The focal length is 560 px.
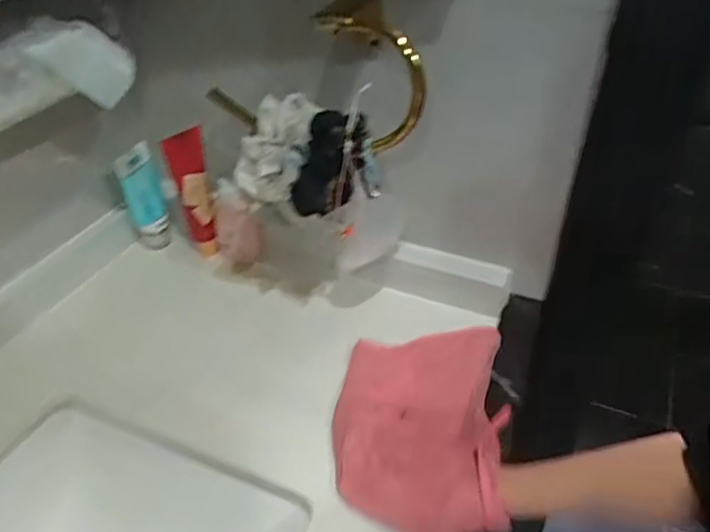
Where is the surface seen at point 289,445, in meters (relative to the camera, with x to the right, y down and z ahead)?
(-0.062, 0.171, 0.536)

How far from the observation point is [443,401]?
542mm

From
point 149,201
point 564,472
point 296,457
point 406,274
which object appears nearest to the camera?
point 564,472

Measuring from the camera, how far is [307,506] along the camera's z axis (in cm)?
48.4

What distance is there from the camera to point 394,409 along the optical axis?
509 millimetres

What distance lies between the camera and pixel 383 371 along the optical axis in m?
0.546

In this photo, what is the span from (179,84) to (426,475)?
515 millimetres

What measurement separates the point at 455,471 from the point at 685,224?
3.466 ft

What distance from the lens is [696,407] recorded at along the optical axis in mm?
1740

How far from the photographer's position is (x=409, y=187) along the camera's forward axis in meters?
0.577

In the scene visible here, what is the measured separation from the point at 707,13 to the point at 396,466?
0.406 meters

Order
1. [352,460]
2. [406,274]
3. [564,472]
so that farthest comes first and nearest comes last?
[406,274] > [352,460] > [564,472]

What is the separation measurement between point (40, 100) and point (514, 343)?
571 millimetres

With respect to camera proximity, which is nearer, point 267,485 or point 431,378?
point 267,485

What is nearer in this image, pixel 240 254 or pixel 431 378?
pixel 431 378

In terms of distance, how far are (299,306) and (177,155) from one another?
225 millimetres

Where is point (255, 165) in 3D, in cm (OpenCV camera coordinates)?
(-9.2, -9.3, 52.4)

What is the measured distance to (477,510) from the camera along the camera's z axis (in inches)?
17.58

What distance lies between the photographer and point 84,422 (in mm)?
562

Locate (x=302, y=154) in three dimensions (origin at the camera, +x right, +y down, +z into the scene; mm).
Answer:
(-47, -100, 504)

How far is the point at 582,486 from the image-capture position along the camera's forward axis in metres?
0.408

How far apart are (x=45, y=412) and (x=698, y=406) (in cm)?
184.0

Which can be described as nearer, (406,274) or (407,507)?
(407,507)
